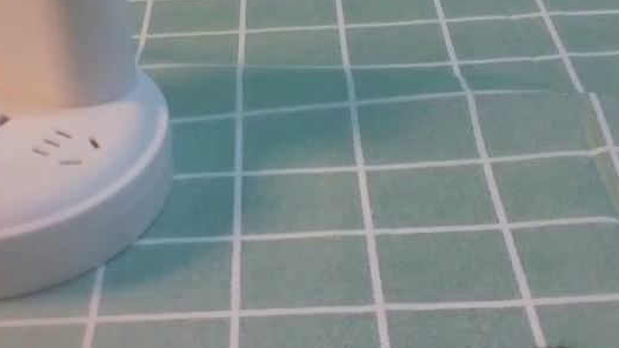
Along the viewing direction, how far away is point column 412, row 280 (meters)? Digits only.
0.367
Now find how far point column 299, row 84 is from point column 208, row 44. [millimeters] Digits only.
59
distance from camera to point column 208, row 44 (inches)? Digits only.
19.8
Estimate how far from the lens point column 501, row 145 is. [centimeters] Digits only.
42.8
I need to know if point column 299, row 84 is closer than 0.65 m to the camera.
Yes.
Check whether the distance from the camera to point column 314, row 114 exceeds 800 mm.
No.
